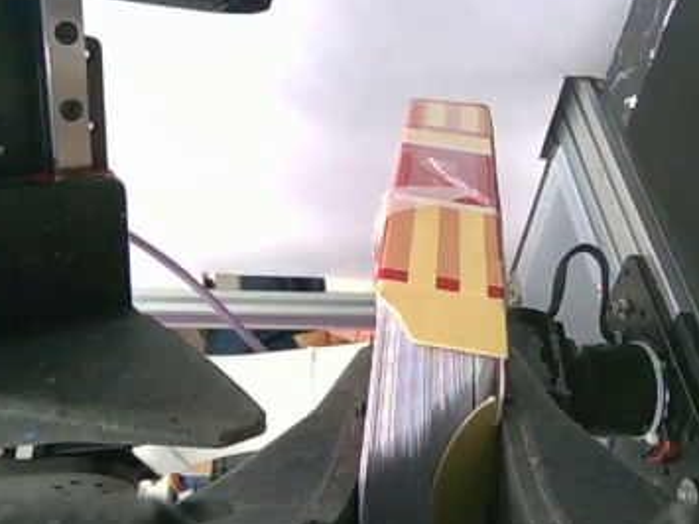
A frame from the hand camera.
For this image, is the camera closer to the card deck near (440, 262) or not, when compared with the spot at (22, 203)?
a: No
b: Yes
b
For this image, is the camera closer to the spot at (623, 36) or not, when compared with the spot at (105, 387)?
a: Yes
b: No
b
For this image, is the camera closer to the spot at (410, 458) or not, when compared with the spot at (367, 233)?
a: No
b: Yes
b
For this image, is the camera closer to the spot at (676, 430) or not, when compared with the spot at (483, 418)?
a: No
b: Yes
a
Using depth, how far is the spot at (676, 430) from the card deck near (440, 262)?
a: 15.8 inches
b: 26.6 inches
a
